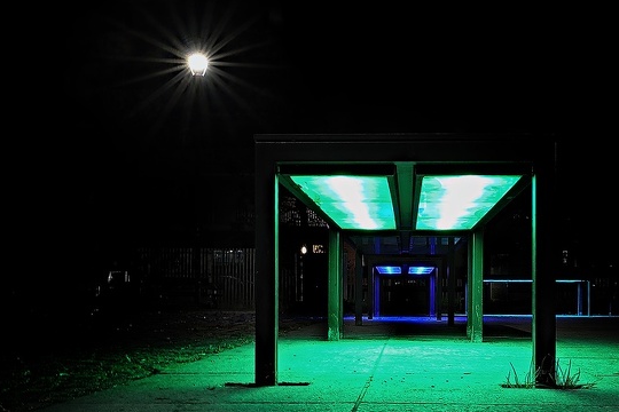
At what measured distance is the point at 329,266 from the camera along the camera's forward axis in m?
16.4

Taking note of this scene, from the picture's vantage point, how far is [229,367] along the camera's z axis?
10548 millimetres

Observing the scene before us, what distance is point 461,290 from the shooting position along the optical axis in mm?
32508

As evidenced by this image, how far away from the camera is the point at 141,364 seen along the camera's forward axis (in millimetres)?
11869

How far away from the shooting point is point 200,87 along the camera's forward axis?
19530mm

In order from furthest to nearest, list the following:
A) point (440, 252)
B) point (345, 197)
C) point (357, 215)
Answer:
point (440, 252) > point (357, 215) > point (345, 197)

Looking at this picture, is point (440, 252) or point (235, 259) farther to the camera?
point (235, 259)

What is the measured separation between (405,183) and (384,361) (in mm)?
2363

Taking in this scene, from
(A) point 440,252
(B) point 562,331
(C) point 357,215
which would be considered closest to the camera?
(C) point 357,215

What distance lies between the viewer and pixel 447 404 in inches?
289

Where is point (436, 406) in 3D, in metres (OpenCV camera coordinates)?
(0.96, 1.52, 7.20)

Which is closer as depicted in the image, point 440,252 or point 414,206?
point 414,206

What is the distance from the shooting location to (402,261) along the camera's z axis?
774 inches

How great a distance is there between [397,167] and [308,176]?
876 millimetres

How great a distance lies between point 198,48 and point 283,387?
27.6 ft

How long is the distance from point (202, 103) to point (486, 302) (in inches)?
430

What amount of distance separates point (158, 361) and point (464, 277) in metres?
17.5

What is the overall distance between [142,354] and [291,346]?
7.26ft

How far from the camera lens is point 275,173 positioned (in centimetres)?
878

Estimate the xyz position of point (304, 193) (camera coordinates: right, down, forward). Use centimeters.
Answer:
(-6, -14, 1113)

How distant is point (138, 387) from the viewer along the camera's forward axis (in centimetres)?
854

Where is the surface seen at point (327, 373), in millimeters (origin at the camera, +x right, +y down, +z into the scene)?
(181, 1744, 9786)

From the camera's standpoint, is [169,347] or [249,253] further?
[249,253]
